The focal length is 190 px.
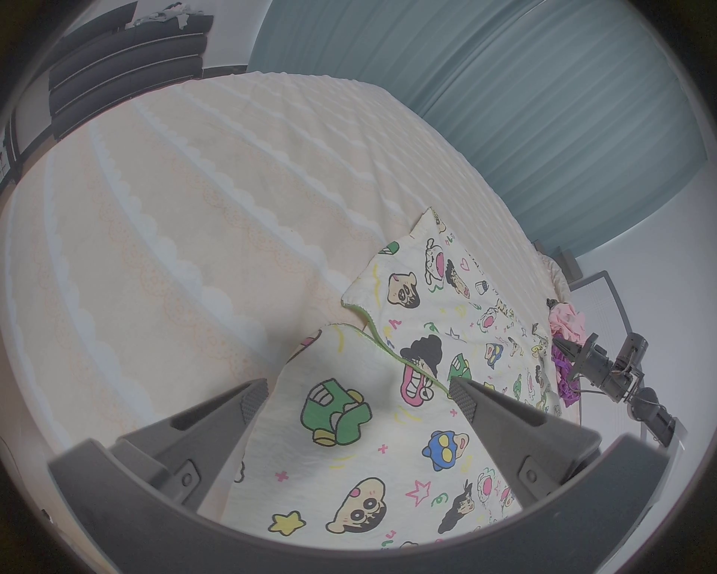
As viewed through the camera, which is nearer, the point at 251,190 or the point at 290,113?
the point at 251,190

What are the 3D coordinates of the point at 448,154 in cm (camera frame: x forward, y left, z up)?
(63.8, -36.1, 52.6)

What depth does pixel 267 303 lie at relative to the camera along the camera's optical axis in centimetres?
12.5

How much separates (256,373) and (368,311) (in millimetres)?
93

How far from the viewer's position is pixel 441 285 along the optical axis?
0.730 ft

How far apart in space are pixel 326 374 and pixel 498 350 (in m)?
0.255

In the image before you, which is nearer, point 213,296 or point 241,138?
point 213,296

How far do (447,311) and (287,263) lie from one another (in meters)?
0.176

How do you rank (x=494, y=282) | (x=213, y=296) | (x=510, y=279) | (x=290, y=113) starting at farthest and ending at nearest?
(x=510, y=279)
(x=494, y=282)
(x=290, y=113)
(x=213, y=296)

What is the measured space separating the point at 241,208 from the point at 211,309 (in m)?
0.089

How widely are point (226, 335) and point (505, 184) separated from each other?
1.672m

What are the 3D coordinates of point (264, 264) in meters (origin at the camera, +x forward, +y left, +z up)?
(0.135, 0.069, 0.017)

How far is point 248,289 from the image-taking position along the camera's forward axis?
0.402ft

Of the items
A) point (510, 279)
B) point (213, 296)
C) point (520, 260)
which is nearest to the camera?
point (213, 296)

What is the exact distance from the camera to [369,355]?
14.1 centimetres

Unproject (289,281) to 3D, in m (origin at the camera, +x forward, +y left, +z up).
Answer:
(0.140, 0.051, 0.003)

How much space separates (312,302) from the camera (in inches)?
5.59

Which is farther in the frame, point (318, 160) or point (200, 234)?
point (318, 160)

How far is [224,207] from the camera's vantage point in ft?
0.443

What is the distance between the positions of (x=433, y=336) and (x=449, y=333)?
1.17 inches

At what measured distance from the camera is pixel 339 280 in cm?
16.2

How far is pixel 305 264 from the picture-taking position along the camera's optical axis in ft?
0.499

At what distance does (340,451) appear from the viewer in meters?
0.103
